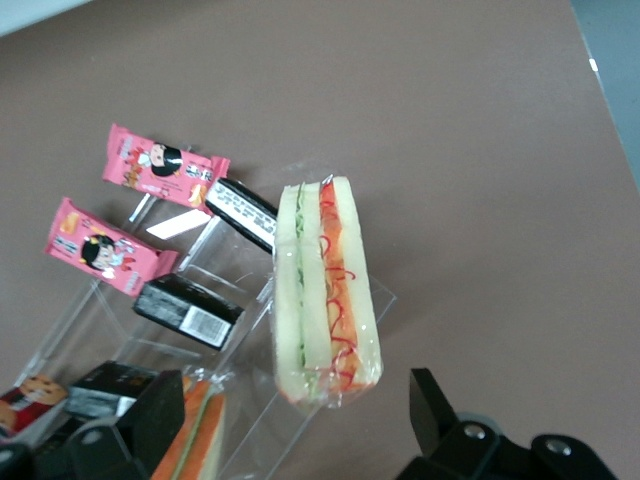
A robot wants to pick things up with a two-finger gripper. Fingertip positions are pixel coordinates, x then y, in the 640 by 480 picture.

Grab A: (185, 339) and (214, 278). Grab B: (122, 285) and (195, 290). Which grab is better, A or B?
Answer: A

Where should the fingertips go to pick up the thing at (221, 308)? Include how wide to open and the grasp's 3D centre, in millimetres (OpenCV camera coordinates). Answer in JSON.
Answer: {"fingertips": [[179, 340], [215, 275]], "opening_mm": 61, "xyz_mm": [-104, 55, 314]}

